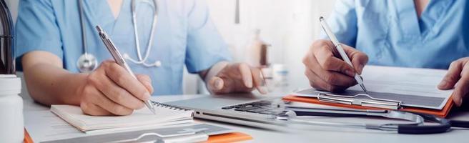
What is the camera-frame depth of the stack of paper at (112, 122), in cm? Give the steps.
Edges: (50, 111), (191, 114)
Real size across the view ~ 18.0 cm
Apparent size = sqrt((191 - 50)**2 + (114 - 111)**2) = 141 px
Focal length ~ 390 px
Depth = focal length * real size / apparent size = 390 * 18.0 / 141 = 49.8 cm
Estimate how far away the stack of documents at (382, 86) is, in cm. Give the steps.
Edges: (283, 97), (447, 113)
Real size across the view ~ 28.3 cm
Apparent size = sqrt((447 - 283)**2 + (113 - 97)**2) = 165 px
Depth = focal length * real size / apparent size = 390 * 28.3 / 165 = 66.9 cm
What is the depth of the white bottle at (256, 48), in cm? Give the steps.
Edges: (257, 28), (256, 67)
Real size across the view ~ 10.0 cm
Apparent size = sqrt((257 - 256)**2 + (67 - 28)**2) = 39 px
Depth = focal length * real size / apparent size = 390 * 10.0 / 39 = 100.0 cm
